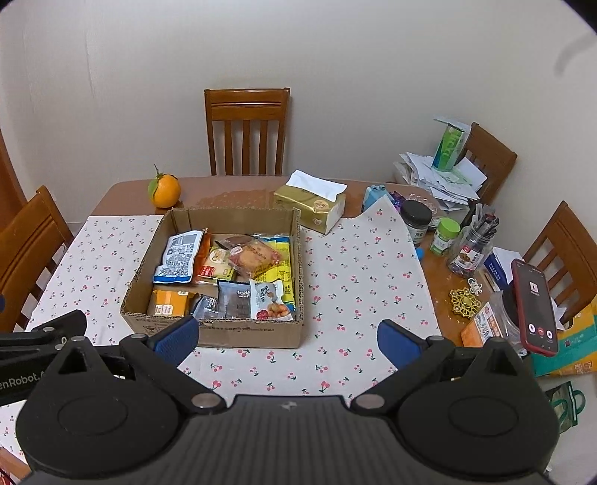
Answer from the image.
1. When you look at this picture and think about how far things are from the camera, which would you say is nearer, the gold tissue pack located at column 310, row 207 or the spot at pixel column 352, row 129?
the gold tissue pack located at column 310, row 207
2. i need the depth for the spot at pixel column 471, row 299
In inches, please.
~18.3 inches
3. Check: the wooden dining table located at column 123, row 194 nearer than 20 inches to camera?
nope
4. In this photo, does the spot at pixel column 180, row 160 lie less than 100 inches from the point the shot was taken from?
yep
